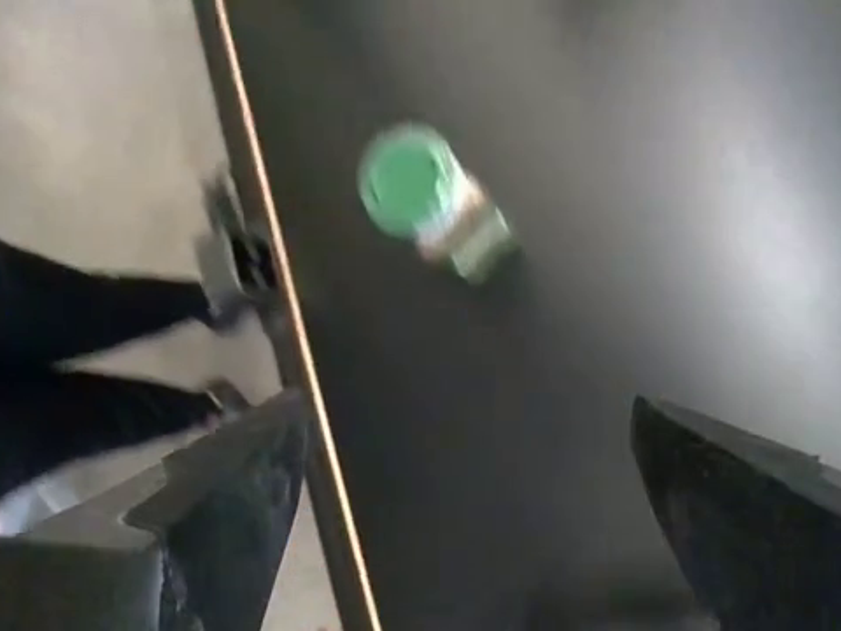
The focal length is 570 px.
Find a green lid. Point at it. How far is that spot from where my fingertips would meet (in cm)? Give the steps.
Where the fingertips would meet: pixel (474, 415), depth ~ 10.9 cm
Green lid: pixel (409, 167), depth ~ 23.9 cm
Ahead = object depth - fingertip depth = 23.9 - 10.9 = 13.0 cm
Right of the fingertips ~ -1.5 cm
Down from the fingertips ~ -8.2 cm
Total distance = sqrt(ahead**2 + right**2 + down**2) = sqrt(13.0**2 + (-1.5)**2 + (-8.2)**2) = 15.4 cm
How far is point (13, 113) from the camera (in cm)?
148.2
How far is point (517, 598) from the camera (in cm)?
31.3
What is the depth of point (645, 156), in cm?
31.0
